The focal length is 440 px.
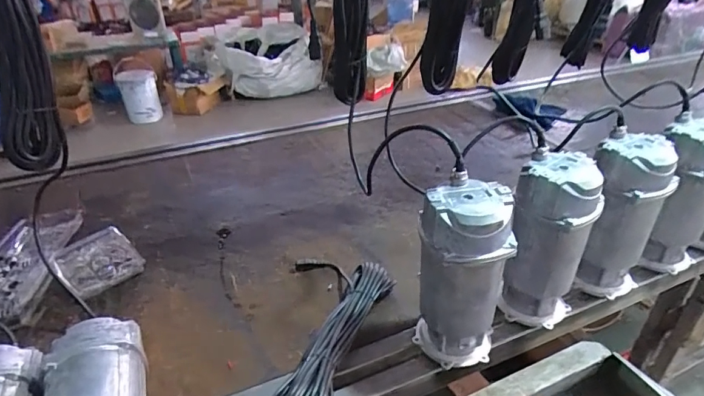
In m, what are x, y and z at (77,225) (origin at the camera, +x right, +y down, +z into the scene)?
(-0.715, 0.072, 1.152)

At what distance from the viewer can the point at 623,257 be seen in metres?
0.818

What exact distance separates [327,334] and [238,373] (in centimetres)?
16.4

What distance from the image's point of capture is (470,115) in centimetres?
166.4

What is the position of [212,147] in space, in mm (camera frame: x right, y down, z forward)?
(-474, -172, 1503)

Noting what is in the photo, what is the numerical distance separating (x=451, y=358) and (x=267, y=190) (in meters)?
0.738

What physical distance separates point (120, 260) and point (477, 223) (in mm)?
780

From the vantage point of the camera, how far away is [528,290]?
78.6 cm

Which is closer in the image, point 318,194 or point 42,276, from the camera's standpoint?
point 42,276

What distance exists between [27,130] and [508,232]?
0.720 m

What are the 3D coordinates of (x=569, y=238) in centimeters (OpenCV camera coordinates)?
(33.8, 6.4, 68.6)

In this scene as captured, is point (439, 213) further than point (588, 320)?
No

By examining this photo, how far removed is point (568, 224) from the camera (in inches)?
26.17

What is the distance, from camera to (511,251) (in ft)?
2.031

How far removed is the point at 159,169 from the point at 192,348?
747mm

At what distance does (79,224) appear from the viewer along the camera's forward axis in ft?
3.783

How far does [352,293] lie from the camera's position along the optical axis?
828 mm

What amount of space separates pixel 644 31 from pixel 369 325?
1.001 metres

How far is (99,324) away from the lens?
26.60 inches

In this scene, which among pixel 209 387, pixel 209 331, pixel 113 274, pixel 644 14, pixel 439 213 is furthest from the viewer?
pixel 644 14

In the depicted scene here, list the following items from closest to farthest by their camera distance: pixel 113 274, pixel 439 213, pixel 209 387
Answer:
pixel 439 213 < pixel 209 387 < pixel 113 274

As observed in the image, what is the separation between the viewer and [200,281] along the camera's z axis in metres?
0.939
